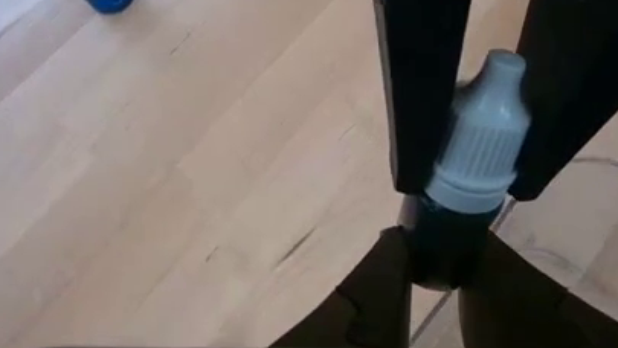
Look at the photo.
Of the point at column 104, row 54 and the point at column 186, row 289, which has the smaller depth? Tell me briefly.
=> I'd say the point at column 186, row 289.
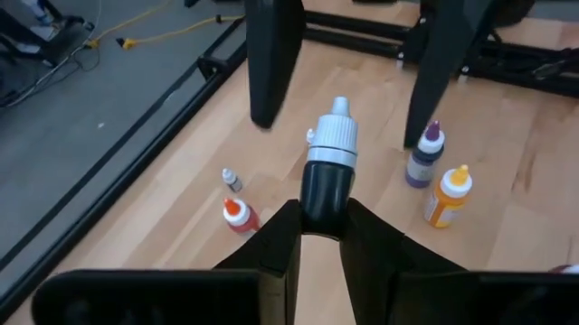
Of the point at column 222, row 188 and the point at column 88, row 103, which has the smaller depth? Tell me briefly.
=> I'd say the point at column 222, row 188.
